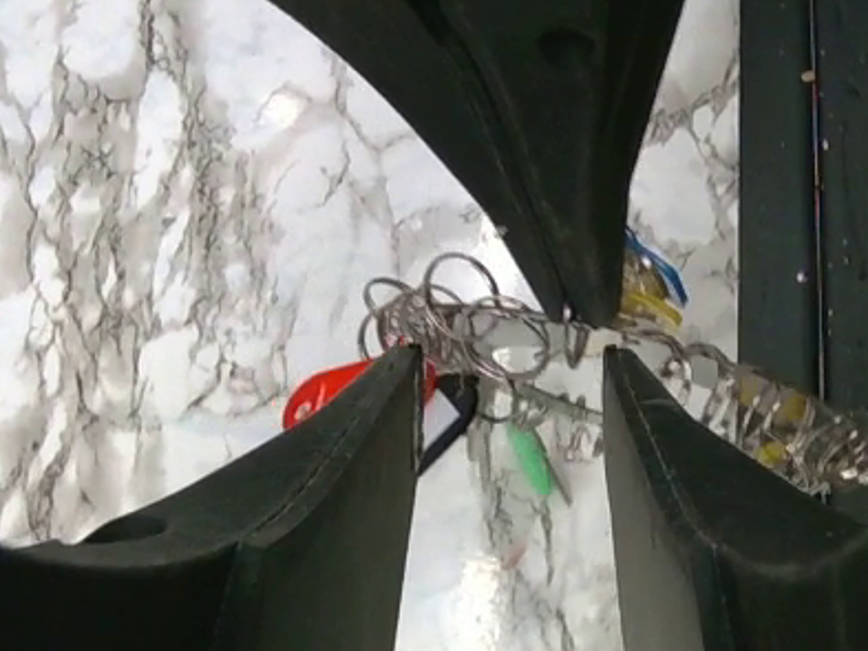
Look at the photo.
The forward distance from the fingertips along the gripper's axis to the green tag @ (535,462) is 91 millimetres.
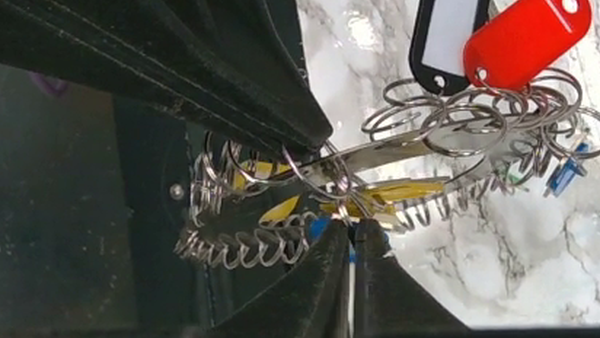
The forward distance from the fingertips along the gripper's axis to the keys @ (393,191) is 17 millimetres.
